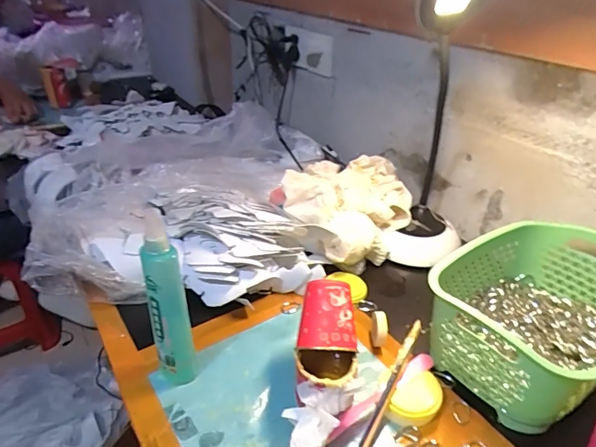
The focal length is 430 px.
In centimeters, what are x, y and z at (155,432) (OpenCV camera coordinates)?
(-14.9, 21.8, 44.8)

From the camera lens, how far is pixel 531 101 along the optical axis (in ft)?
1.95

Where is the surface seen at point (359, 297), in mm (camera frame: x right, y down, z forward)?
(91, 109, 636)

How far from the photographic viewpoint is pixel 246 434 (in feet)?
1.50

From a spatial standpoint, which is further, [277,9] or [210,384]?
[277,9]

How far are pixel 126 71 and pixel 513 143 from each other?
1263 millimetres

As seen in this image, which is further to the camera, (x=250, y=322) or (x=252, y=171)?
(x=252, y=171)

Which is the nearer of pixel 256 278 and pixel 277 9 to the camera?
pixel 256 278

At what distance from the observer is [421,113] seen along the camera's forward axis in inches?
30.38

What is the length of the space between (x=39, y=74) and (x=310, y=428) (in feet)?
3.87

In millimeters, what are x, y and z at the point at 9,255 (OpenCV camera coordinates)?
(-744, 83, 1110)

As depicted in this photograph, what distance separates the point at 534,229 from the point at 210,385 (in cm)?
47.4

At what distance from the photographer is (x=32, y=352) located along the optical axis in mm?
1331

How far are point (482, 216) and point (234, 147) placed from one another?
51.0 cm

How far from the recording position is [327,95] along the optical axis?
956 millimetres

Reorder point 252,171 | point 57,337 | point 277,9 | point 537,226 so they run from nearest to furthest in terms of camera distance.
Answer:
point 537,226, point 252,171, point 277,9, point 57,337

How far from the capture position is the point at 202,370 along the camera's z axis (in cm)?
51.9

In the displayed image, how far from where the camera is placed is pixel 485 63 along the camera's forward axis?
2.034 ft

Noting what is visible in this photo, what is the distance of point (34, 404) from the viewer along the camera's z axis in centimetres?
104.0

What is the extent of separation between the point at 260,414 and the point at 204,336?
0.468ft

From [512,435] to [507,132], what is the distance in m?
0.41

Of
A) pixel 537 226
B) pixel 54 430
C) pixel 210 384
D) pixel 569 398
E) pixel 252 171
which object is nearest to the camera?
pixel 569 398

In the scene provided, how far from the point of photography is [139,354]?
21.07 inches
